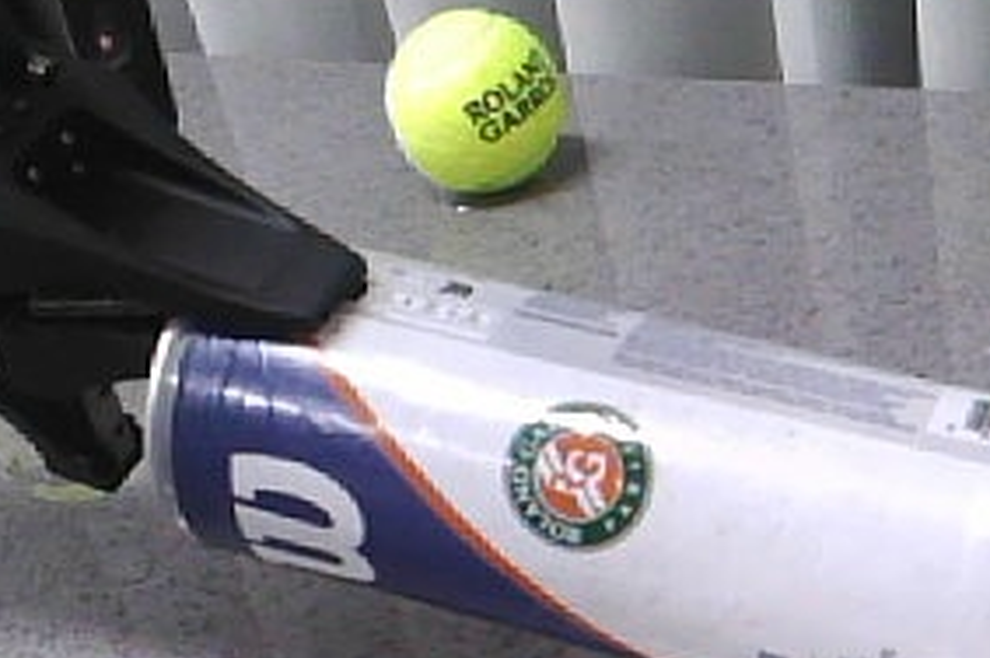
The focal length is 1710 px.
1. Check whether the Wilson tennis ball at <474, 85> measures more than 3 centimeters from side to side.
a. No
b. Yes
b
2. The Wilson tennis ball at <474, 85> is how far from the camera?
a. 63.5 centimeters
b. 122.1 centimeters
a
